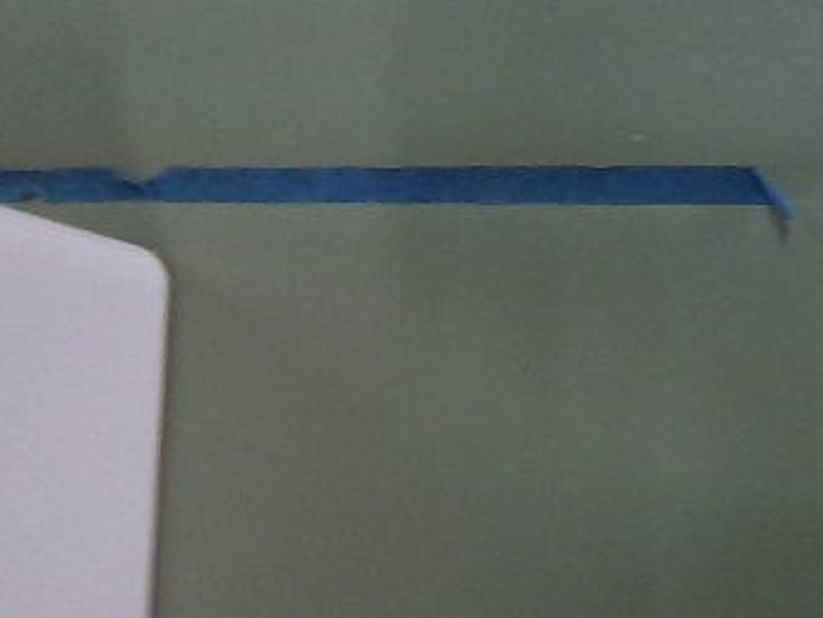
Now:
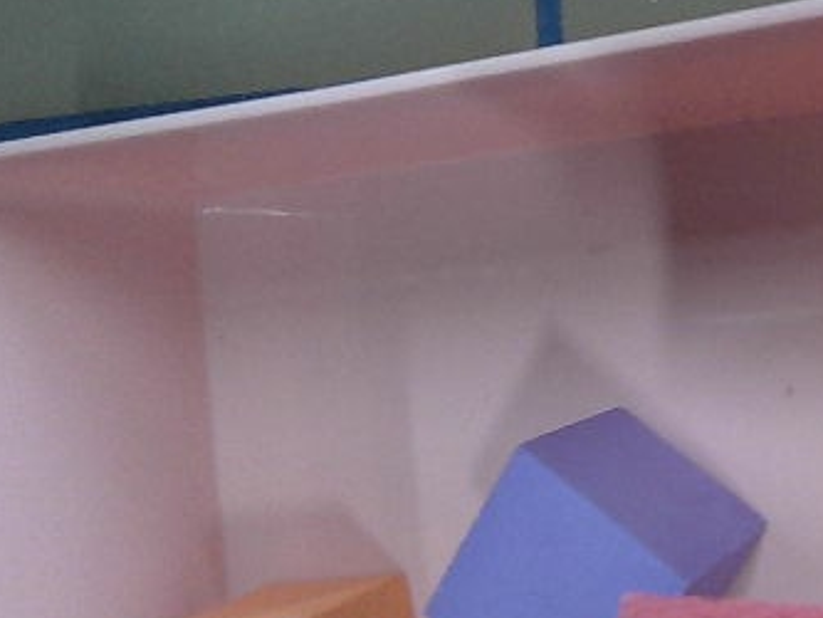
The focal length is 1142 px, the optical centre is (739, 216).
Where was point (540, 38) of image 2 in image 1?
out of view
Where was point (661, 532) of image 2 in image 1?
out of view
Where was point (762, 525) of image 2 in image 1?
out of view
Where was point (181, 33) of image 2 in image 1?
out of view
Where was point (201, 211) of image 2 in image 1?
out of view
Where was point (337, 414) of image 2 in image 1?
out of view
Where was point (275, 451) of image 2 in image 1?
out of view
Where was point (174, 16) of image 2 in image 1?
out of view
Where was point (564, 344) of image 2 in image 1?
out of view
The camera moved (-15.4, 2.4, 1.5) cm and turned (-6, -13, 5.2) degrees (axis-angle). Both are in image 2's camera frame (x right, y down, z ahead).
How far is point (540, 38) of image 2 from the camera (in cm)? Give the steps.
Match in image 1: out of view, so can't triangulate
Depth ~ 38.3 cm
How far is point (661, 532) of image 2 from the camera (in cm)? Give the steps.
Match in image 1: out of view, so can't triangulate
Depth ~ 31.0 cm
